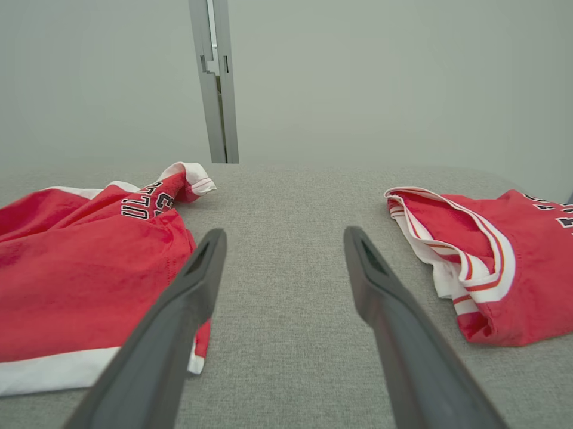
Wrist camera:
How far back from the lens is point (441,42)? Round it.

About 63 cm.

Is it point (73,378) or point (306,141) that's closer to the camera?

Point (73,378).

what's the real distance point (409,98) to point (73,378)
Round it.

About 77 cm.

Checking: how far is point (409,98) from my camera right now? Round it.

About 70 cm.

What's the distance to point (302,287) from the camera position? Round it.

About 24 cm.

How far is point (483,101) away from point (302,287)? Round it.

About 72 cm.

What's the z-distance of point (483,101) from the camera? Round it.

About 70 cm.

Point (222,158) — depth? Round it.

About 79 cm.

